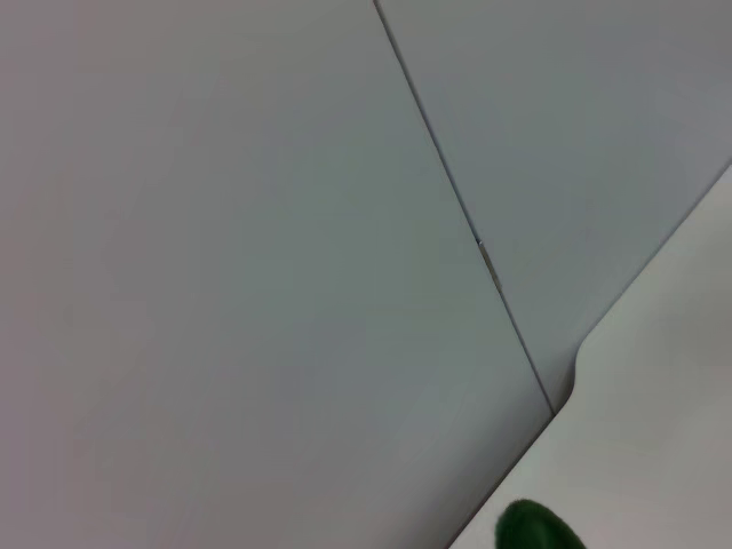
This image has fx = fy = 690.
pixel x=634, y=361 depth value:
51.7 centimeters
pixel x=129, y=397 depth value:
35.2 centimeters
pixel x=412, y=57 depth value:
38.9 centimeters
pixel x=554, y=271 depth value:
51.8 centimeters
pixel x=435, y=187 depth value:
42.6 centimeters
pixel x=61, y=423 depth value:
33.6 centimeters
